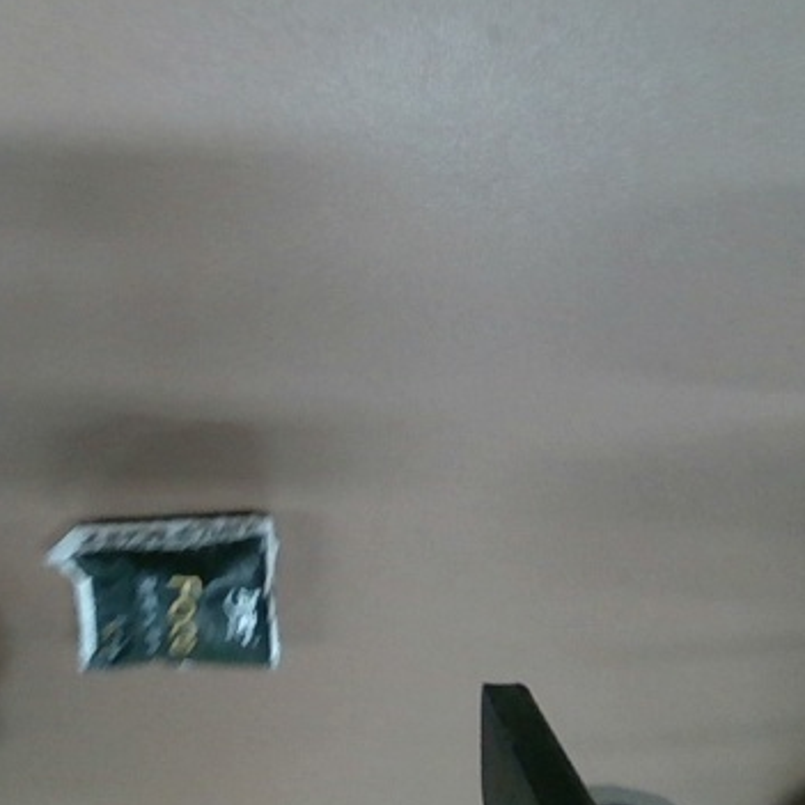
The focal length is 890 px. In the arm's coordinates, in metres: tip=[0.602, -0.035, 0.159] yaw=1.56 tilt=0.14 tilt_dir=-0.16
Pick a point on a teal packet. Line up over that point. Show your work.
Teal packet: at (168, 588)
Spot straight below the gripper: (253, 429)
Error right in the image ≈ -0.029 m
Error up in the image ≈ -0.048 m
Image right, in the arm's axes = (cos(yaw), sin(yaw)) = (cos(1.56), sin(1.56)) = (0.011, 1.000)
Image up, in the arm's axes = (-sin(yaw), cos(yaw)) = (-1.000, 0.011)
Move = error right × image right + error up × image up = -0.029 × (0.011, 1.000) + (-0.048) × (-1.000, 0.011) = (0.048, -0.030) m
Goal = tip + move = (0.602, -0.035) + (0.048, -0.030) = (0.650, -0.065) m
Length of the move = √(0.048² + (-0.030)²) = 0.057 m
Lined up before the move (within 0.02 m)? 0.057 ≥ 0.02, so no
